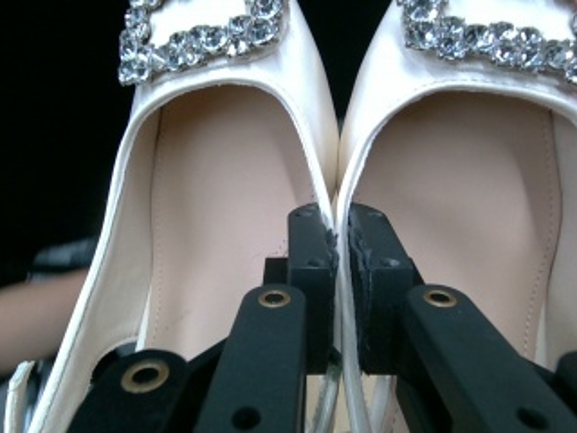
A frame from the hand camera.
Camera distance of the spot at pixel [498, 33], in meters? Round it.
0.10 meters
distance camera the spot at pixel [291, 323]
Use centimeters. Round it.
6 centimeters
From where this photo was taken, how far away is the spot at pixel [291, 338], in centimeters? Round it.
6 centimeters
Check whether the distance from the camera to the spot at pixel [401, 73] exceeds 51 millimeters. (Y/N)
Y
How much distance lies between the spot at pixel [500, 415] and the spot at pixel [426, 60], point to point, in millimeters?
101 millimeters
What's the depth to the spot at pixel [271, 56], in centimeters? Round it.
13 centimeters
